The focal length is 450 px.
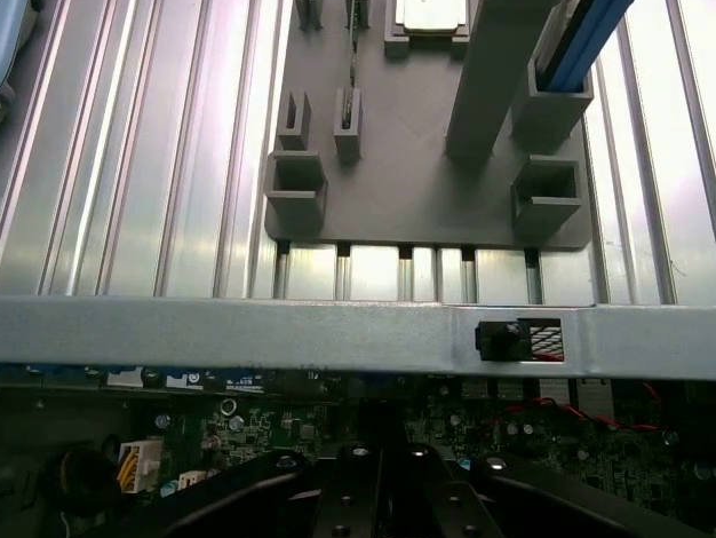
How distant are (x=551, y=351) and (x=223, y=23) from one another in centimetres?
36.1

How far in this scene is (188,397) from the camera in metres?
0.249

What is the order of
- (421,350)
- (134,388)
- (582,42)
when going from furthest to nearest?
(582,42) > (134,388) > (421,350)

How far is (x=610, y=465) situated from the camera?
227mm

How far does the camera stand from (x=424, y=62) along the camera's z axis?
0.324 m

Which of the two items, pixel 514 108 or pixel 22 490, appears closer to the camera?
pixel 22 490

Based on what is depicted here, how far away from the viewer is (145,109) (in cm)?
33.4

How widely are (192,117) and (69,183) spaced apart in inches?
3.90

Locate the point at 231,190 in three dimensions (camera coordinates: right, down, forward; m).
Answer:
(-0.087, -0.054, 0.310)

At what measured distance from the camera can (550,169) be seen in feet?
0.838

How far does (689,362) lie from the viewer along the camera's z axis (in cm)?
9.9

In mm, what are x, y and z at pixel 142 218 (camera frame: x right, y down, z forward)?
(-148, -35, 307)

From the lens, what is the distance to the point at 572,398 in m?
0.212

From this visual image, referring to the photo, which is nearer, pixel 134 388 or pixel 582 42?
pixel 134 388

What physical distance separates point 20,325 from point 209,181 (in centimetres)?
21.8

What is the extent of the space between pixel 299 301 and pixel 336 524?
0.161 ft

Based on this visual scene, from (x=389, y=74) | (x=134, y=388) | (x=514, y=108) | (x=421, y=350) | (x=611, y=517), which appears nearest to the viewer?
(x=611, y=517)

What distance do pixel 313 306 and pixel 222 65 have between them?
0.983ft

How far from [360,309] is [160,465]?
195mm

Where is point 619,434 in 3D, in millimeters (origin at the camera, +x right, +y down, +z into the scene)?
(136, 86, 231)

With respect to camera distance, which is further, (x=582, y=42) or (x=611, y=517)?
(x=582, y=42)

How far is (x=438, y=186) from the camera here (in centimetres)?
29.6

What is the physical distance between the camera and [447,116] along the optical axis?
310 mm
